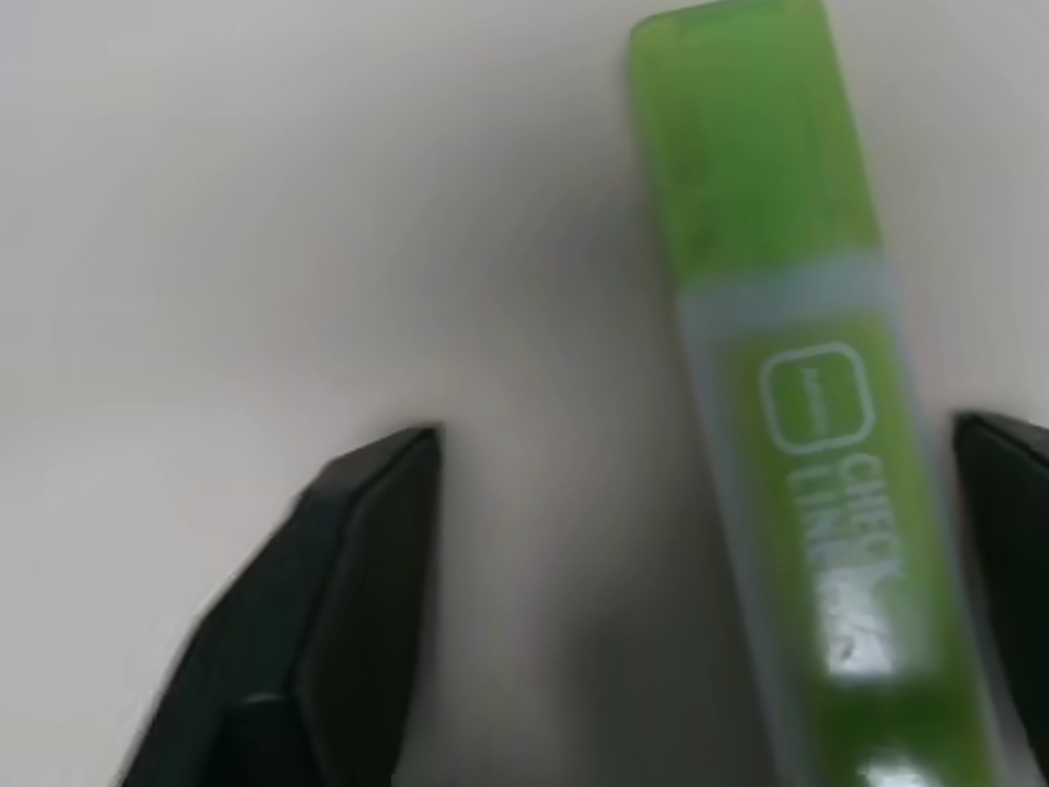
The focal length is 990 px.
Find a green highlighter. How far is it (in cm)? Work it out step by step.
Position in the image: (843, 559)
Endpoints: (711, 450), (913, 406)
Size in the image = √((913 - 711)² + (450 - 406)²) = 207 px
Physical size ≈ 2.3 cm
Depth = focal length · physical size / size in the image = 990 · 2.3 / 207 = 11.0 cm
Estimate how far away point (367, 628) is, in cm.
9.4
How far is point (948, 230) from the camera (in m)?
0.124
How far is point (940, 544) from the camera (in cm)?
10.9
